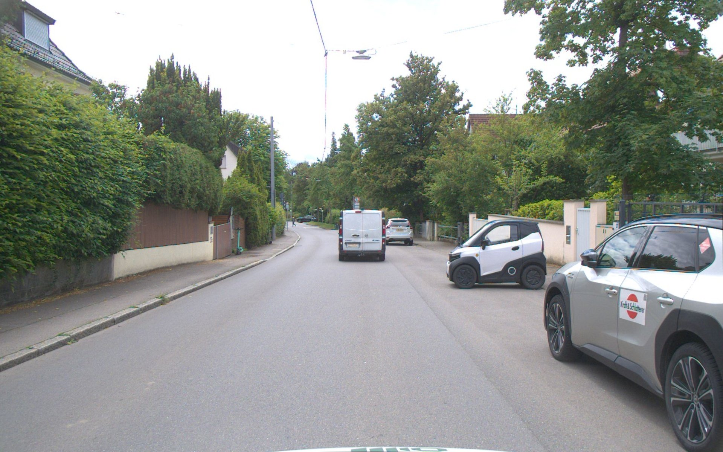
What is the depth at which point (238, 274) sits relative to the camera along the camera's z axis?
61.6 feet

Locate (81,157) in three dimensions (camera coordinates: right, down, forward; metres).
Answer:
(-5.07, -1.10, 10.80)

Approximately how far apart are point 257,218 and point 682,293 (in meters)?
29.6

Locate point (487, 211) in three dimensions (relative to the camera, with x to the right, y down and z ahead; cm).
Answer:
(666, -54, 3358)

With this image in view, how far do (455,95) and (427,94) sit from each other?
285 cm

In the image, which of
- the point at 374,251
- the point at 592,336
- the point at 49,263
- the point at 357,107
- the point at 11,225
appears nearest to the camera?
the point at 592,336

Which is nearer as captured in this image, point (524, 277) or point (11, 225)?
point (11, 225)

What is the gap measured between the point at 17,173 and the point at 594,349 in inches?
313

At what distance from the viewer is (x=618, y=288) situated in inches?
218

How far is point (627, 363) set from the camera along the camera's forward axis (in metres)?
5.35

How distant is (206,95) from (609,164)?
554 inches

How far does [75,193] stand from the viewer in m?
10.8

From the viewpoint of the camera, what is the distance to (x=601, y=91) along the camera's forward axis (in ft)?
58.5

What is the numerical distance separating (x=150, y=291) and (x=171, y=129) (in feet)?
27.4

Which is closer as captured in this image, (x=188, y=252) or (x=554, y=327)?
(x=554, y=327)

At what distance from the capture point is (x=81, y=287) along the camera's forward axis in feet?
40.4

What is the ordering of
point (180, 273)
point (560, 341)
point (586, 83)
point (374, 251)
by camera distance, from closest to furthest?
point (560, 341) → point (180, 273) → point (586, 83) → point (374, 251)

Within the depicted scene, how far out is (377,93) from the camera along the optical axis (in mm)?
53678

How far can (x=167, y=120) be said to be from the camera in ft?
65.1

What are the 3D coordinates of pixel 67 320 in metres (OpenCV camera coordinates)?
(-4.63, 1.44, 9.39)

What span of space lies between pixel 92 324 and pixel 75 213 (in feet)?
8.19

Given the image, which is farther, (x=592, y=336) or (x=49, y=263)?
(x=49, y=263)

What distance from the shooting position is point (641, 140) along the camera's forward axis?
50.3 ft
